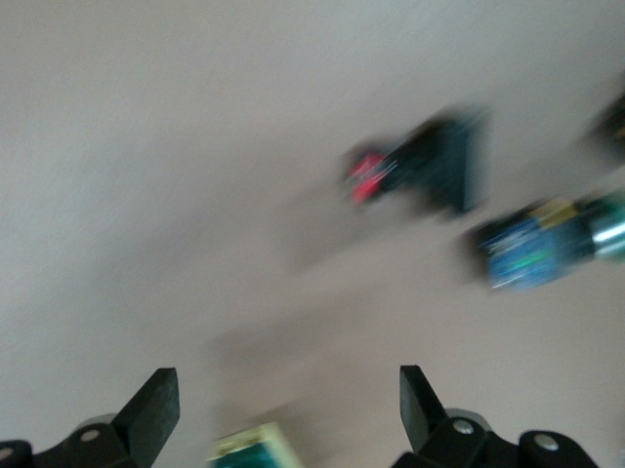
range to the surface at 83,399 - 10.0 in
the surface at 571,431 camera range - 11.0 in
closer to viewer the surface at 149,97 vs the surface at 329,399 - The surface at 149,97
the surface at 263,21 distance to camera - 7.0 in
